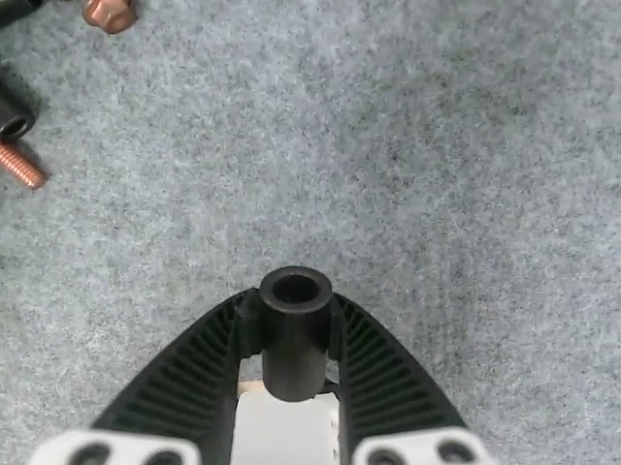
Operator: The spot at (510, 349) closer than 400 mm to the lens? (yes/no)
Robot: Yes
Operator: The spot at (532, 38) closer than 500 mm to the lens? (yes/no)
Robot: Yes
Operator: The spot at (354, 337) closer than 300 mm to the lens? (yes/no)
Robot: Yes
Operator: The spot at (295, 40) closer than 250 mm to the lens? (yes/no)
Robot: Yes
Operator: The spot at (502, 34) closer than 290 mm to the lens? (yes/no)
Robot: Yes
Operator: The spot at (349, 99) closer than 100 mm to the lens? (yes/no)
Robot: No
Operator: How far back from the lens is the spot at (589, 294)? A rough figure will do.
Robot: The camera is separated from the spot at (589, 294) by 218 mm.
